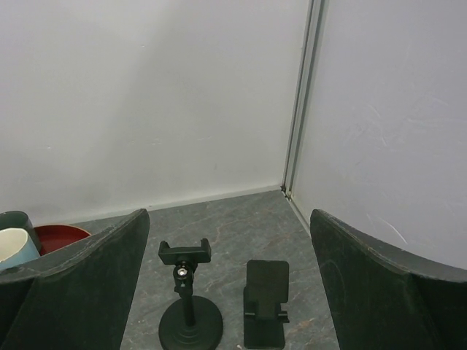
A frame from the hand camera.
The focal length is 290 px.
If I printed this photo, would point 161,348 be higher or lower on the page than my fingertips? Lower
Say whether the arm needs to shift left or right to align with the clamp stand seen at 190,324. Left
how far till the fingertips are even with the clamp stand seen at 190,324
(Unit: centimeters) 4.1 cm
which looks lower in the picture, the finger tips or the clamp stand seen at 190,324 The clamp stand seen at 190,324
